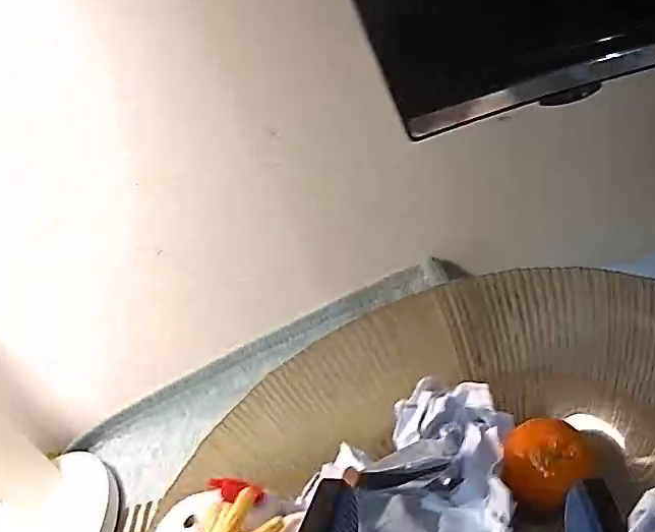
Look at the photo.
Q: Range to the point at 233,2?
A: 11.9in
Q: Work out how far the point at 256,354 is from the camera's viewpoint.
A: 16.1in
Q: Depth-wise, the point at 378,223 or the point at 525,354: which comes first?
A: The point at 525,354
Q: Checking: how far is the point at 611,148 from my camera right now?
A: 12.6in
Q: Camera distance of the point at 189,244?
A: 14.8in
